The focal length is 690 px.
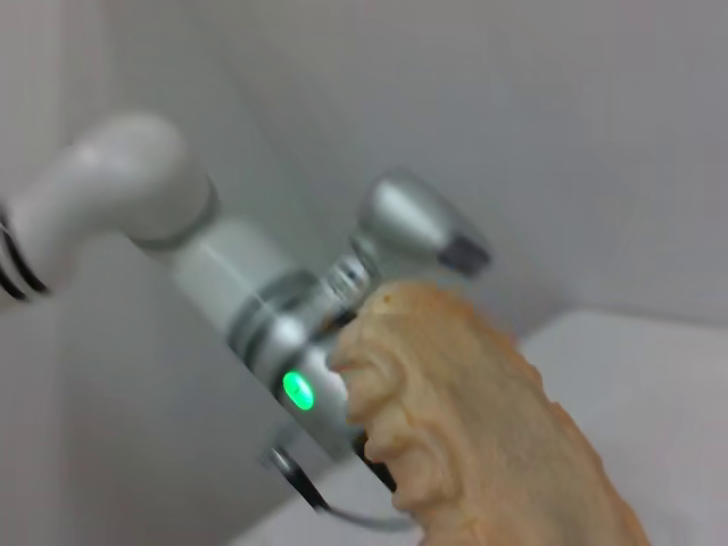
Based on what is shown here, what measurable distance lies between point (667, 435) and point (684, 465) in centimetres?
4.2

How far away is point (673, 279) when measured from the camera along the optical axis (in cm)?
65.3

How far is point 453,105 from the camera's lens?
2.503 ft

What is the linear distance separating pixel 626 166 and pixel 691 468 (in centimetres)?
27.1

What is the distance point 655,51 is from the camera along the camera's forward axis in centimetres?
51.9

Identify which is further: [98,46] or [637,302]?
[98,46]

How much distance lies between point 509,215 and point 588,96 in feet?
0.725

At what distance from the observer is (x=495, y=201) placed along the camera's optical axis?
31.78 inches

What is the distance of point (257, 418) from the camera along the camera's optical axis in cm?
108.8

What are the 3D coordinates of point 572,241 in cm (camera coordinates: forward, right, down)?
(74.2, 21.6, -3.5)

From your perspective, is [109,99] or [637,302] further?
[109,99]

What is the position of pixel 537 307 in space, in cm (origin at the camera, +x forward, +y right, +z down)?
(87.9, 21.1, 4.2)

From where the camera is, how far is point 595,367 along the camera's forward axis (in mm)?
663

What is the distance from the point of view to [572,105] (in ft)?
2.043

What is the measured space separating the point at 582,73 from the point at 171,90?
66.1cm

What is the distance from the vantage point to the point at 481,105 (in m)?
0.724

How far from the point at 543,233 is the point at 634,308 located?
0.411ft

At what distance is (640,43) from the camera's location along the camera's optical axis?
1.722 feet

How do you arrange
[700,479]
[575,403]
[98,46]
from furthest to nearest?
1. [98,46]
2. [575,403]
3. [700,479]

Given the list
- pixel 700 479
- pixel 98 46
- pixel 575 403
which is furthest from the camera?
pixel 98 46

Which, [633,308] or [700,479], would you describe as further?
[633,308]

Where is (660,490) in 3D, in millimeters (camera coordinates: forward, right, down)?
(465, 193, 145)

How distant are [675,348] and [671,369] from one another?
0.035 meters
